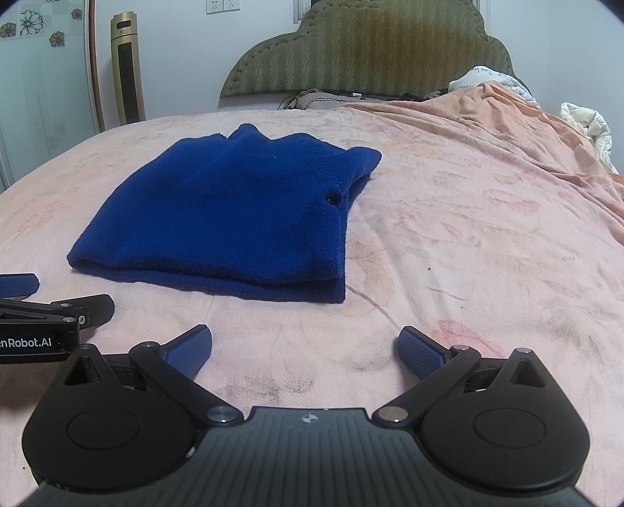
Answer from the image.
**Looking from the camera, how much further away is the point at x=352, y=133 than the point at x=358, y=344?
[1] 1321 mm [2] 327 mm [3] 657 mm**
[2] 327 mm

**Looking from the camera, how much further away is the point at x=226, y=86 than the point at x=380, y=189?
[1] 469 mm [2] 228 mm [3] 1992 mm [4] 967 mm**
[4] 967 mm

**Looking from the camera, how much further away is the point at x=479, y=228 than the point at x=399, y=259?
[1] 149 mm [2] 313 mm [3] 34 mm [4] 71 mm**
[3] 34 mm

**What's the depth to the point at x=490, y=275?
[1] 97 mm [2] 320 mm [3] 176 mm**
[3] 176 mm

